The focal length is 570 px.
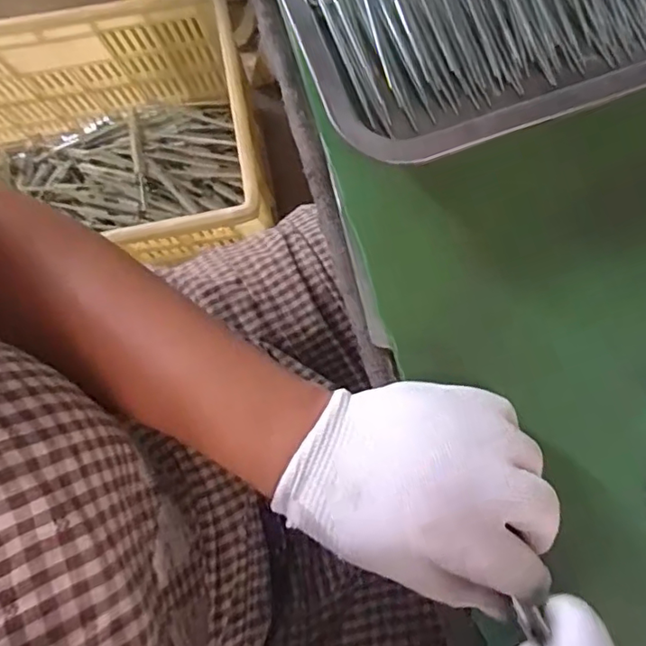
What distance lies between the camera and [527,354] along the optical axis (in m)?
0.289

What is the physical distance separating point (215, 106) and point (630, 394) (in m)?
0.824

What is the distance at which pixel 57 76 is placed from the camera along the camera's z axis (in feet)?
2.778

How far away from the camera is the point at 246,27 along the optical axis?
990 mm

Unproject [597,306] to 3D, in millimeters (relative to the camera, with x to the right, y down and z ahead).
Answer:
(150, -9, 288)

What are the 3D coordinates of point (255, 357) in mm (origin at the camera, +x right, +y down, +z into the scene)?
(-30, 15, 288)

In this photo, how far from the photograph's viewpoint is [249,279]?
451 mm

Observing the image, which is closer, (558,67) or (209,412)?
(209,412)

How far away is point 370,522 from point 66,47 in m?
0.786

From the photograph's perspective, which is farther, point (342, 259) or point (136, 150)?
point (136, 150)

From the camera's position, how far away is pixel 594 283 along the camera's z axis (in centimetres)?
29.1

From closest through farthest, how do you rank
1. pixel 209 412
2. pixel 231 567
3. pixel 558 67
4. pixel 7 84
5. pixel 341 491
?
1. pixel 341 491
2. pixel 209 412
3. pixel 558 67
4. pixel 231 567
5. pixel 7 84

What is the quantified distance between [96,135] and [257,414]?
800 millimetres

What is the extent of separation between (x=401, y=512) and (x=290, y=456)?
0.185 feet

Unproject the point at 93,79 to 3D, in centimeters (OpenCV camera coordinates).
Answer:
(-32.7, -35.8, 86.0)

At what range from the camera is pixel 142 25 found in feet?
2.477

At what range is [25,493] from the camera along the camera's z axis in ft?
0.646

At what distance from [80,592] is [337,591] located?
0.270m

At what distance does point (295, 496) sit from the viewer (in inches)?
10.17

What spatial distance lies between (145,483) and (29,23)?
0.702m

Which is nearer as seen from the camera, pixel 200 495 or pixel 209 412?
pixel 209 412

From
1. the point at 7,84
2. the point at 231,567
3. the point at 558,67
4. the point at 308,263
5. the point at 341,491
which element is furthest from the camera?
the point at 7,84

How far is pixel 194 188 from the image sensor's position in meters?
0.901
